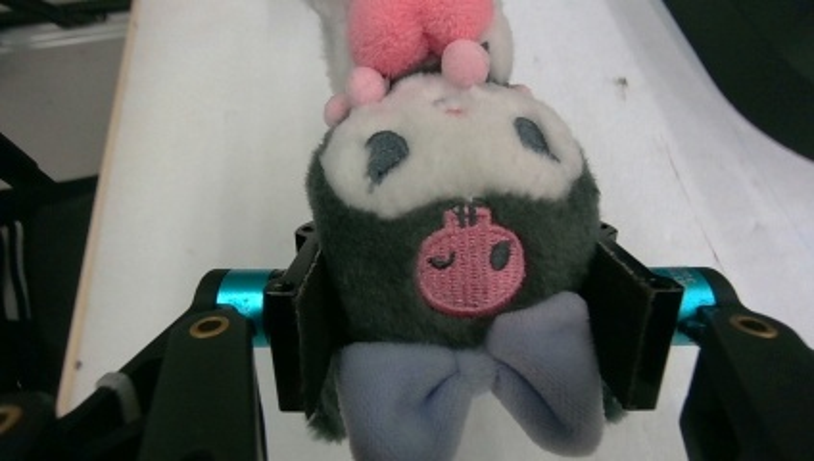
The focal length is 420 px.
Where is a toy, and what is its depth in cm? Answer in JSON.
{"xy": [454, 194], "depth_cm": 6.1}
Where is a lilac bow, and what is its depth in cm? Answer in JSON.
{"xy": [407, 387], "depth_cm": 6.2}
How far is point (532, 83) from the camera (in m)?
0.21
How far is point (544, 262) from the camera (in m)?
0.06
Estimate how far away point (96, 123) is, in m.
1.11
